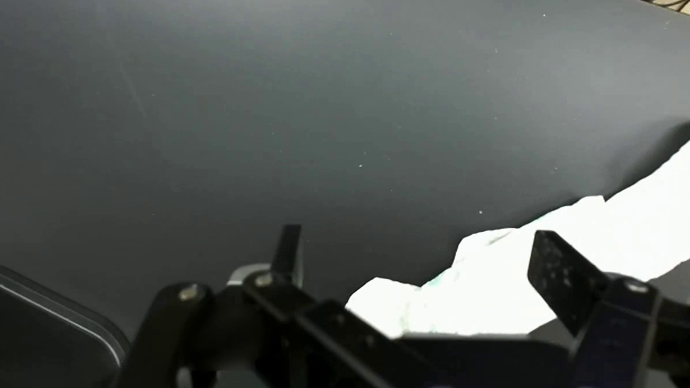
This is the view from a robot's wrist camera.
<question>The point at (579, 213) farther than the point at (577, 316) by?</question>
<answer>0.239 m</answer>
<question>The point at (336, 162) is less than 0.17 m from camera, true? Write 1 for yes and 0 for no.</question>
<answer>0</answer>
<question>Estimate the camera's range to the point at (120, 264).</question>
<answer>0.496 m</answer>
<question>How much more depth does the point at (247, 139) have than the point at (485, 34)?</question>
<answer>0.063 m</answer>
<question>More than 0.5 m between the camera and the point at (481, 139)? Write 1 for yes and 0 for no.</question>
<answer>0</answer>
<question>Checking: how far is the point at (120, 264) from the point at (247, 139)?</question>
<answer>0.222 m</answer>
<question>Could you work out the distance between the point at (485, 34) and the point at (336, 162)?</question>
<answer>0.178 m</answer>
